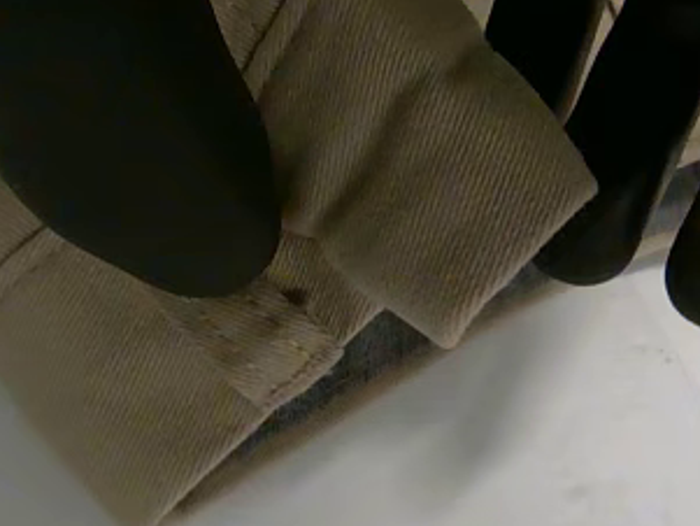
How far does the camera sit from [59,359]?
0.129 metres

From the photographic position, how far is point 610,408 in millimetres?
192

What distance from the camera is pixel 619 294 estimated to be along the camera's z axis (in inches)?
8.24

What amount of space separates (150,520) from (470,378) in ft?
0.228

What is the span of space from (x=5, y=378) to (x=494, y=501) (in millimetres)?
87

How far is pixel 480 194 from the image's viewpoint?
0.101m

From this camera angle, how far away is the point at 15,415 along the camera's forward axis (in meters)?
0.136

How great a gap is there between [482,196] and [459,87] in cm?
1.2

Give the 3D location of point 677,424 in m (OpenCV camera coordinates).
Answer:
(0.074, 0.037, 0.200)

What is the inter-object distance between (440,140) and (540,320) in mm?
101

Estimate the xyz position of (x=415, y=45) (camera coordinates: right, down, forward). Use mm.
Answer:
(7, -23, 100)

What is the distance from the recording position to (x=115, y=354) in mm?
126

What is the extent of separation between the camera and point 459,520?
163mm

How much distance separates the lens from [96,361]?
0.418 ft

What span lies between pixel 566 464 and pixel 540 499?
1.1 cm

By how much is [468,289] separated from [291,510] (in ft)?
0.205

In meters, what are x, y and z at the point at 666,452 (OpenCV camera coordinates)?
(0.070, 0.042, 0.195)

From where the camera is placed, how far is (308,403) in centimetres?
15.9
